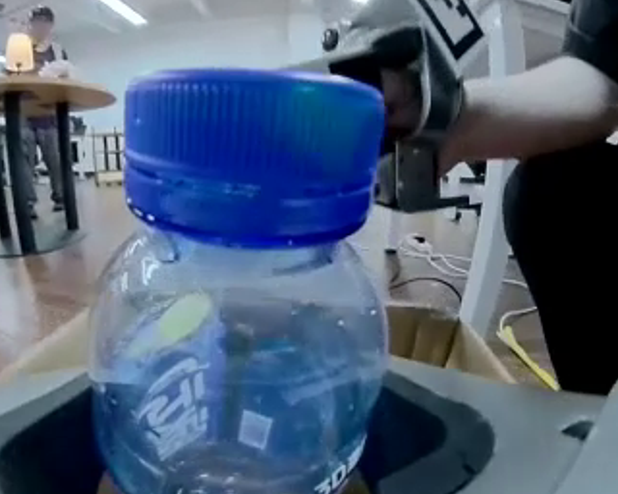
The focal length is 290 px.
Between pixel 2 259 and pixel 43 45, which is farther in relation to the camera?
pixel 43 45

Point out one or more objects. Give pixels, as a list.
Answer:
- clear plastic bottle [240,356]

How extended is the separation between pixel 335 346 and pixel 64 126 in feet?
5.736

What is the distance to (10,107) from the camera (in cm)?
71.2

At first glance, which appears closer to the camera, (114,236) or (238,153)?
(238,153)

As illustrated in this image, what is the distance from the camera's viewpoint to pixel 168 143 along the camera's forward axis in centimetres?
5.4

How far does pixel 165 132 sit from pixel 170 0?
5140 millimetres

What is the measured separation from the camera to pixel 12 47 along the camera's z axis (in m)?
0.767

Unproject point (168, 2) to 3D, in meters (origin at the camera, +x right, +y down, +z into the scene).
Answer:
(-1.936, -3.744, 3.191)

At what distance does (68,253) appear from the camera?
3.249ft

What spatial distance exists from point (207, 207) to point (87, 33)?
18.868 feet

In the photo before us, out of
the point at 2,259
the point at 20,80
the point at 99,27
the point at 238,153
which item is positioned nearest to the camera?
the point at 238,153

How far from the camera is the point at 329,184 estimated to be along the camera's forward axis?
0.064 metres

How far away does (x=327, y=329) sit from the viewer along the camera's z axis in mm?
80

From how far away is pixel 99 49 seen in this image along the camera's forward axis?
3.226 m

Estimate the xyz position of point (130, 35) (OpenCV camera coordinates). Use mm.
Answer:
(-2634, -3325, 3272)

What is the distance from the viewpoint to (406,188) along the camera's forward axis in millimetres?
188

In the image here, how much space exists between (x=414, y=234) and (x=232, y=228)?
1.711 m
